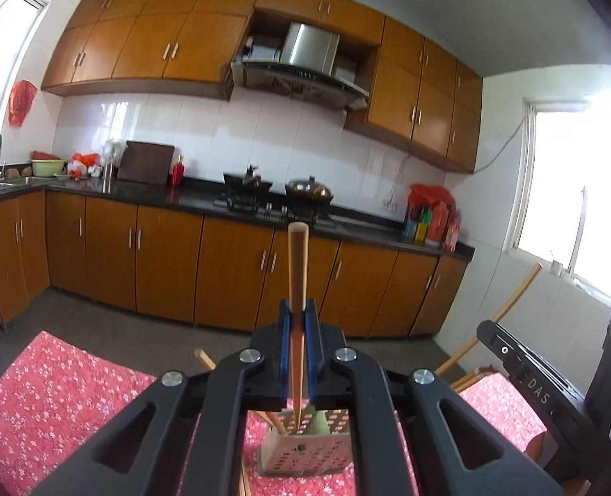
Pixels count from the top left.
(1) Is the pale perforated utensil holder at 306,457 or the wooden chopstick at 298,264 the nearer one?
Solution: wooden chopstick
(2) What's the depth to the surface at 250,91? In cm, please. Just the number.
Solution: 155.1
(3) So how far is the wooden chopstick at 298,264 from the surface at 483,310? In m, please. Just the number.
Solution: 2.000
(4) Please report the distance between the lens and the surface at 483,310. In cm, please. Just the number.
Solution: 151.0
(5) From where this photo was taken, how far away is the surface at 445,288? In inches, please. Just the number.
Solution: 68.4
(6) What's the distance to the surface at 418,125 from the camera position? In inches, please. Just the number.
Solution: 60.0
